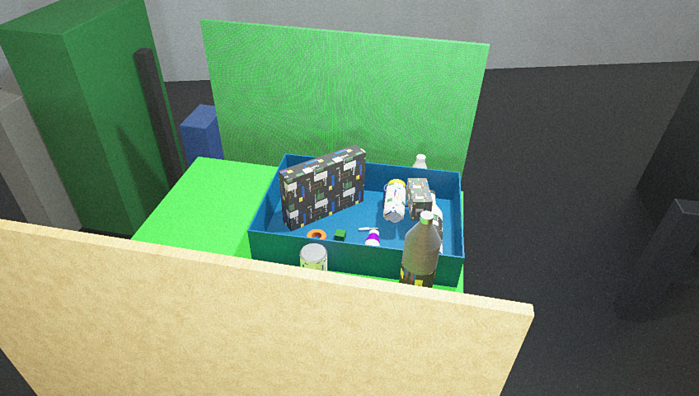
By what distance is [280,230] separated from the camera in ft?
4.798

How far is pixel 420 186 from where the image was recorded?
1.419 m

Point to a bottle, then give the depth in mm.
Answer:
[420,253], 1081 mm

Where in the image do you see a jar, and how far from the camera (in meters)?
[395,201], 1.395 meters

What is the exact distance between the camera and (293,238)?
1.277 m

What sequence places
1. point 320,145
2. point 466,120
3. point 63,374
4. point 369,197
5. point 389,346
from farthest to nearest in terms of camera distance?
1. point 320,145
2. point 466,120
3. point 369,197
4. point 63,374
5. point 389,346

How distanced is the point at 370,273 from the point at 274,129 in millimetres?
860

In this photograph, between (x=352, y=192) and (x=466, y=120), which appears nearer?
(x=352, y=192)

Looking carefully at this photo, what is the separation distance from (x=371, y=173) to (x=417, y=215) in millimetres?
274

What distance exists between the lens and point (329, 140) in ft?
6.202

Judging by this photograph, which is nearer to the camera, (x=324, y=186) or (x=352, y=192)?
(x=324, y=186)

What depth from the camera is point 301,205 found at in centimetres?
142.0

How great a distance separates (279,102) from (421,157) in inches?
25.05

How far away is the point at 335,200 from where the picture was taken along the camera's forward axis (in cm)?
150.2

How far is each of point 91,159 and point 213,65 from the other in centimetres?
105.8

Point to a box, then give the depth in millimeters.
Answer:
(322, 186), 1432 millimeters

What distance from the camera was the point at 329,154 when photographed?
144.3 cm

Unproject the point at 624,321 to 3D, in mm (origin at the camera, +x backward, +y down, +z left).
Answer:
(-2302, 617, -1376)

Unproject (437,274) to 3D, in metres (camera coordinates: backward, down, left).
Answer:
(-1.276, 0.212, -0.244)

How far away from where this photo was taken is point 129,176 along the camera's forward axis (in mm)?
2564
